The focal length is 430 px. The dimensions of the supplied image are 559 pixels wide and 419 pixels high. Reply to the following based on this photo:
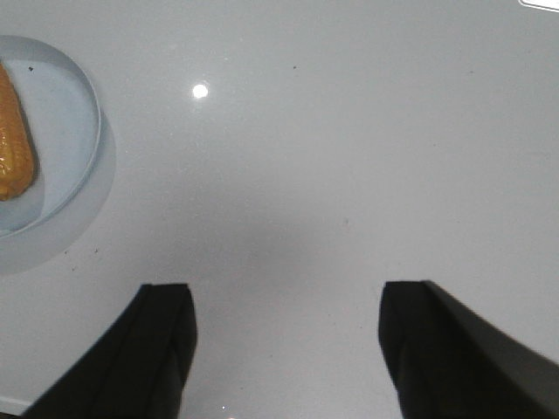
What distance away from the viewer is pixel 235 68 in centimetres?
39.0

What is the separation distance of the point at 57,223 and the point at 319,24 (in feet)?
0.949

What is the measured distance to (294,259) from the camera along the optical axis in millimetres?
341

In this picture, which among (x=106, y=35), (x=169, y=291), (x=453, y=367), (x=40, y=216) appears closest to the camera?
(x=453, y=367)

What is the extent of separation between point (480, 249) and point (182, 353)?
31.0 centimetres

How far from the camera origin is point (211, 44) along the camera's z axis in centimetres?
39.7

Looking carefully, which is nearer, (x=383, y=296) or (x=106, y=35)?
(x=383, y=296)

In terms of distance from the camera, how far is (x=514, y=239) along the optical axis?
350 mm

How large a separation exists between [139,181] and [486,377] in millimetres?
322

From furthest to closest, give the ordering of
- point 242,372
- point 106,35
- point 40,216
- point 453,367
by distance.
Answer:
1. point 106,35
2. point 40,216
3. point 242,372
4. point 453,367

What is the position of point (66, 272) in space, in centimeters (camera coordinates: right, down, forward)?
(-16.1, 5.6, 33.3)

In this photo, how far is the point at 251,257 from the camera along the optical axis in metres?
0.341

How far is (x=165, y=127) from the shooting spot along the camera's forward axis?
372 millimetres

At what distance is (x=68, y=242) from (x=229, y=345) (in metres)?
0.150

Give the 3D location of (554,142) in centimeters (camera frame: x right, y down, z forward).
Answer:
(24.1, -4.9, 37.7)

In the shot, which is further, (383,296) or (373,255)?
(373,255)

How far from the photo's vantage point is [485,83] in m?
0.392

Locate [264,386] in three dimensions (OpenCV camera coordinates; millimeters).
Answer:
(-9, 135, 313)

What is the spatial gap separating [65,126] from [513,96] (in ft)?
1.291

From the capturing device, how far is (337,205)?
1.164 feet

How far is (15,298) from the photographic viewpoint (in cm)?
32.7

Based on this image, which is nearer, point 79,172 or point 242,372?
point 242,372

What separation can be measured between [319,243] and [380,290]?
5.9 cm
